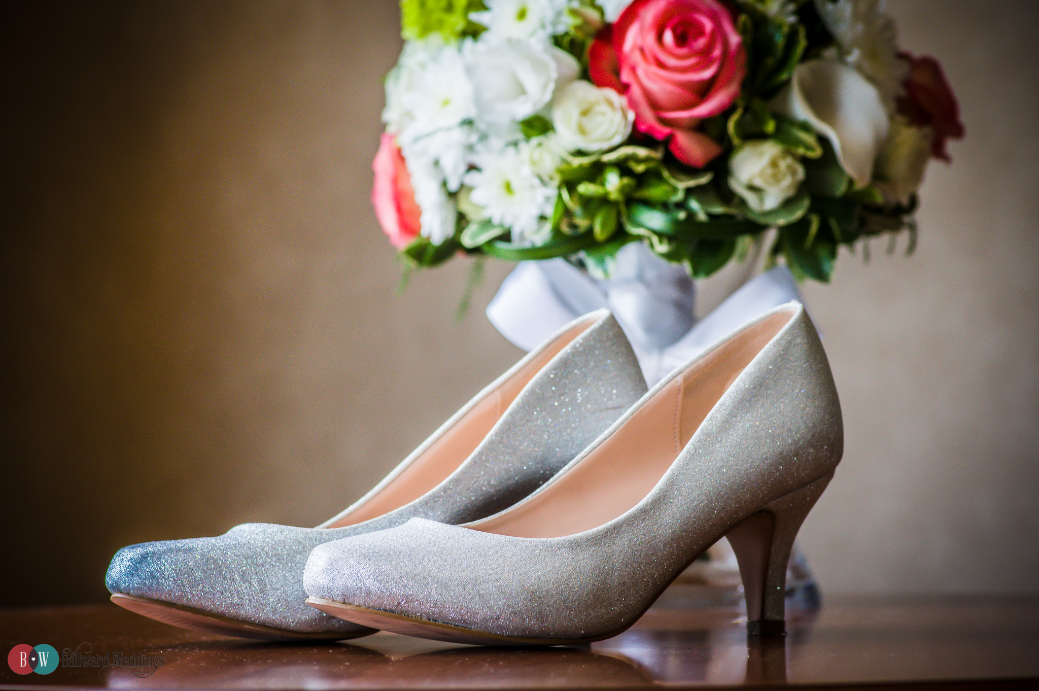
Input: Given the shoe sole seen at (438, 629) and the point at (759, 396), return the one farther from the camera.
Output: the point at (759, 396)
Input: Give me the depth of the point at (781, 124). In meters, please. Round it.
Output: approximately 0.59 m
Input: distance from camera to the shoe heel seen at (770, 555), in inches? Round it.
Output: approximately 19 in
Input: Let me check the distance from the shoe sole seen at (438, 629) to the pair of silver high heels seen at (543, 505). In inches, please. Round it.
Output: approximately 4 in
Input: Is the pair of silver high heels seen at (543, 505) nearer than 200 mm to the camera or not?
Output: no
